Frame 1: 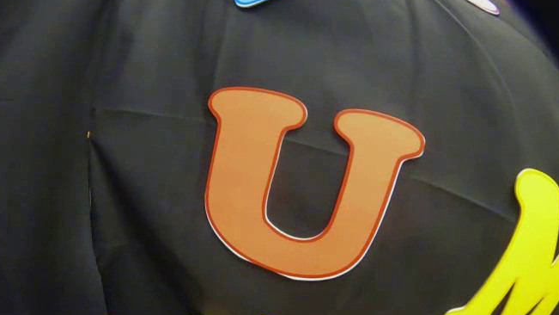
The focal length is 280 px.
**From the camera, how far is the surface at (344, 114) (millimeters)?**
362 mm

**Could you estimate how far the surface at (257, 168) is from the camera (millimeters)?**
393 mm

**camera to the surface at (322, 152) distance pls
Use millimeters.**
368 mm

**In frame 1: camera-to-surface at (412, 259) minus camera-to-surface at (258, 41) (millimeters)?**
-93 mm

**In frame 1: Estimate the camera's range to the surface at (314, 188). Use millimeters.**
366 mm

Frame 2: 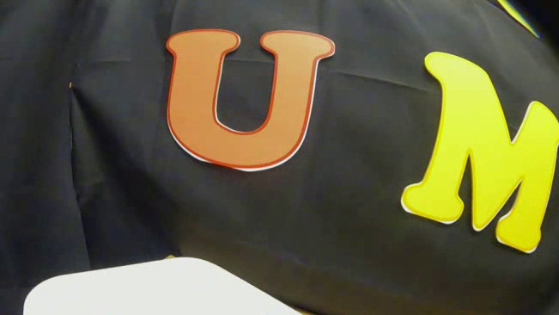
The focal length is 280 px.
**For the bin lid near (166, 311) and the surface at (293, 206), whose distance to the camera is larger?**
the surface at (293, 206)

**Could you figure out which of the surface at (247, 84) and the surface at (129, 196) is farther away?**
the surface at (129, 196)

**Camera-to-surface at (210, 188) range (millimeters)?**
476 mm

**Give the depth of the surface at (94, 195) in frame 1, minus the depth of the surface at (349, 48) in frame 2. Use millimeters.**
77 mm

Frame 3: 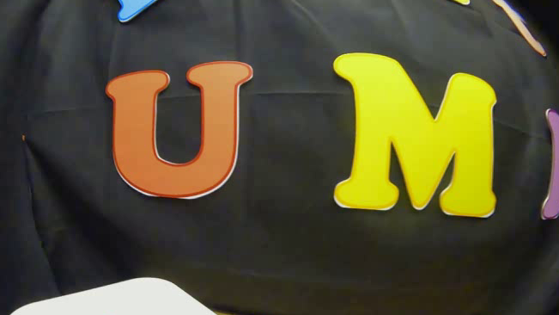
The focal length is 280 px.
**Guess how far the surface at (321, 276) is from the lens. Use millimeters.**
434 mm

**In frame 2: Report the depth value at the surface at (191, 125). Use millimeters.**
478 mm

